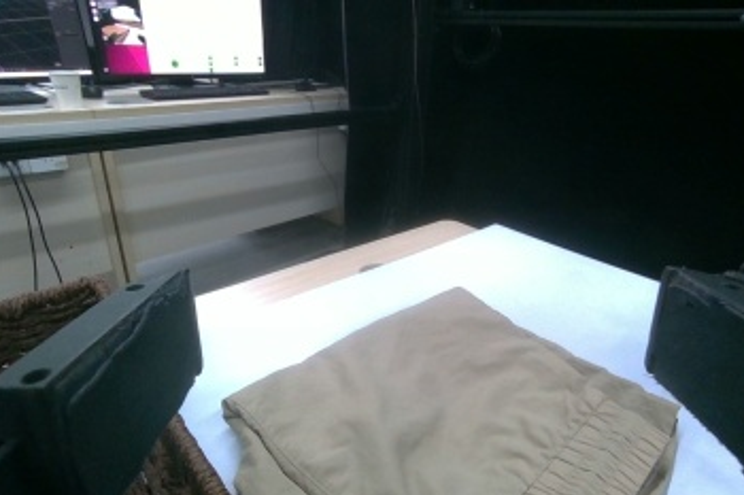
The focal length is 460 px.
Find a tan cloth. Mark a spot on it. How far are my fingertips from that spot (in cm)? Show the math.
Where the fingertips would meet: pixel (418, 281), depth ~ 11.2 cm
Tan cloth: pixel (443, 413), depth ~ 36.0 cm
Forward = object depth - fingertip depth = 36.0 - 11.2 = 24.8 cm
Right of the fingertips ~ 4.3 cm
Down from the fingertips ~ 11.8 cm
Distance = sqrt(forward**2 + right**2 + down**2) = sqrt(24.8**2 + 4.3**2 + 11.8**2) = 27.8 cm
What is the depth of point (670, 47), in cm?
88.4
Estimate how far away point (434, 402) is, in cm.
36.8
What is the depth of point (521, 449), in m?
0.334
